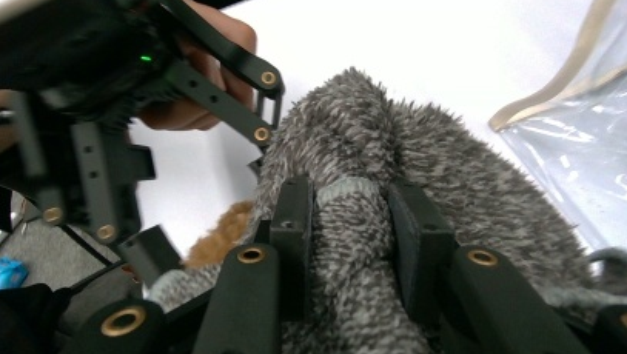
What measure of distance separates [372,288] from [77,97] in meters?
0.128

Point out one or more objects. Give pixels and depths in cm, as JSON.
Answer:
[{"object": "grey knit", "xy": [450, 170], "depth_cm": 11.4}]

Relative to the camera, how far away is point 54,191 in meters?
0.131

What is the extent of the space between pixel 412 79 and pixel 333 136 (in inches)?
9.34

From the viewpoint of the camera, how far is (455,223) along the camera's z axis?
101 mm

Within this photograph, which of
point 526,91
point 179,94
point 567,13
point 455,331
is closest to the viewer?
point 455,331

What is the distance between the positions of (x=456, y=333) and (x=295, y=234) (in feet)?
0.123

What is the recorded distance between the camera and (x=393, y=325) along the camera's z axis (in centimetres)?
7.0

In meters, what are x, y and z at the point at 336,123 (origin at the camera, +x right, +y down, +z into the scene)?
(0.007, -0.017, 0.105)

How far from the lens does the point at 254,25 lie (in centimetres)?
40.0

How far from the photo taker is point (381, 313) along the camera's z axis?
72mm

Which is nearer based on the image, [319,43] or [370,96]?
[370,96]

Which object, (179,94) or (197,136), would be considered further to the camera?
(197,136)

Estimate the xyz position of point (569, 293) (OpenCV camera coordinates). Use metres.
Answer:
(0.060, 0.027, 0.078)

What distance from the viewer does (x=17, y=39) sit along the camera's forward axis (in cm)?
10.2

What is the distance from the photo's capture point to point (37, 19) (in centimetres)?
9.9

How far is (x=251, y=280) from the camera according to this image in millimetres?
61

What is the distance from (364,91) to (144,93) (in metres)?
0.092
